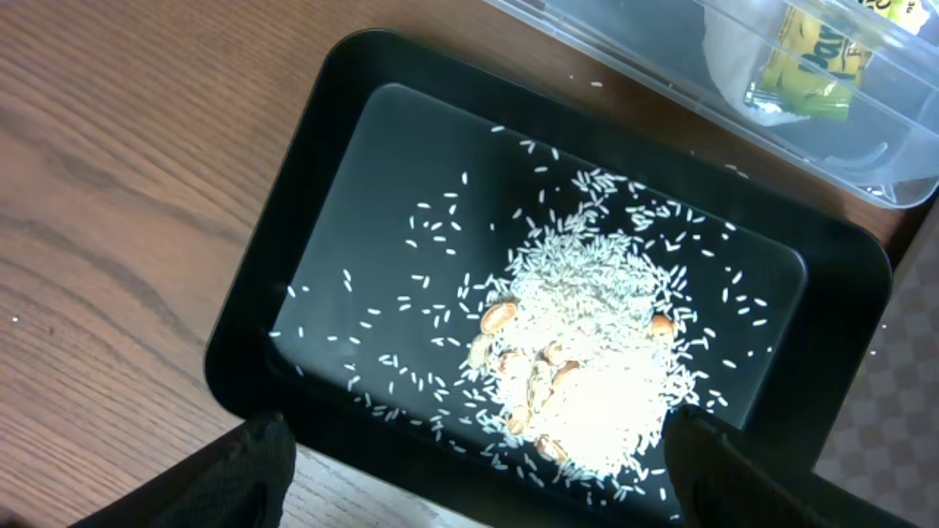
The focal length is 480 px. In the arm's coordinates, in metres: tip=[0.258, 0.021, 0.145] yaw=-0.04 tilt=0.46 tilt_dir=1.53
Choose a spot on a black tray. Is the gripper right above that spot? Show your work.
Black tray: at (405, 107)
Spot straight below the gripper: (470, 332)
Gap right in the image: about -0.036 m
Gap up in the image: about 0.117 m
Image right, in the arm's axes = (cos(yaw), sin(yaw)) = (cos(-0.04), sin(-0.04)) = (0.999, -0.040)
Image up, in the arm's axes = (-sin(yaw), cos(yaw)) = (0.040, 0.999)
Move = gap right * image right + gap up * image up = -0.036 * (0.999, -0.040) + 0.117 * (0.040, 0.999) = (-0.031, 0.118) m
Target = tip + move = (0.258, 0.021) + (-0.031, 0.118) = (0.227, 0.139) m
Length of the move = sqrt((-0.031)^2 + 0.118^2) = 0.122 m
Lined up (within 0.02 m)? 0.122 >= 0.02, so no
